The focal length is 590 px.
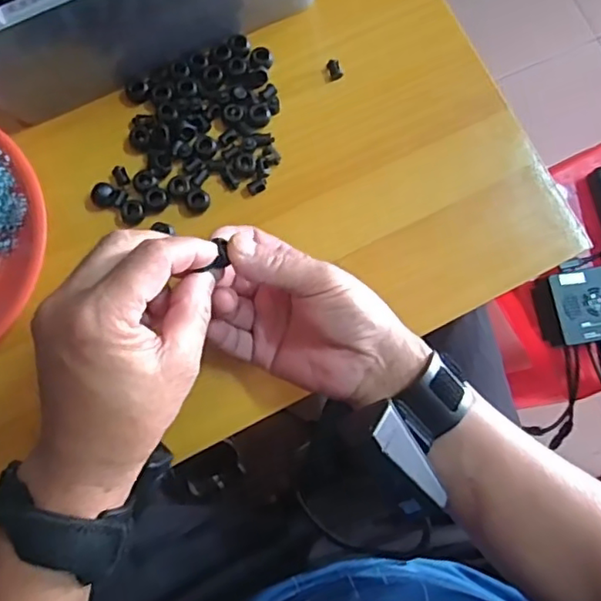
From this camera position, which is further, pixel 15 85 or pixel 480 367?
pixel 480 367

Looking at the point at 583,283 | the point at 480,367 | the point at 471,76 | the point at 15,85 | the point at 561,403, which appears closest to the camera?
the point at 15,85

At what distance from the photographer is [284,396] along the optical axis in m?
0.411

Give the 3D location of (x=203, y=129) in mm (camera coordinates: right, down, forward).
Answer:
(-72, -129, 428)

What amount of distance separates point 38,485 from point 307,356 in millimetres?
161

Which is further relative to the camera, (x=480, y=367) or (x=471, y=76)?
(x=480, y=367)

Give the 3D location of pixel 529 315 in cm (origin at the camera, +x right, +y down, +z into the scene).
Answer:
(25.5, 1.3, 66.3)

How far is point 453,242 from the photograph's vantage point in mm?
428

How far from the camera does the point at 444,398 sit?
352mm

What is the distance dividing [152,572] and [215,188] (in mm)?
318

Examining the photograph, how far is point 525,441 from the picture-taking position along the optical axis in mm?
375

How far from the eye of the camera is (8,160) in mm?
403

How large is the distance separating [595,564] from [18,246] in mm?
417

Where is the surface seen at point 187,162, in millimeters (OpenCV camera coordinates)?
(-82, -103, 423)

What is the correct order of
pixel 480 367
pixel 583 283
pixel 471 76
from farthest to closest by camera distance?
1. pixel 583 283
2. pixel 480 367
3. pixel 471 76

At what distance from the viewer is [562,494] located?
0.355 m

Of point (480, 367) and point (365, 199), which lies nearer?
point (365, 199)

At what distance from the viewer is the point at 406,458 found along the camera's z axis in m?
0.328

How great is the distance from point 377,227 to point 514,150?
0.394 feet

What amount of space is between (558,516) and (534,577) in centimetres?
4.0

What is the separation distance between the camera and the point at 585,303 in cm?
60.9

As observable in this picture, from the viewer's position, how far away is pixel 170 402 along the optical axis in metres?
0.292

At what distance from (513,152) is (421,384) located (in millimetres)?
203
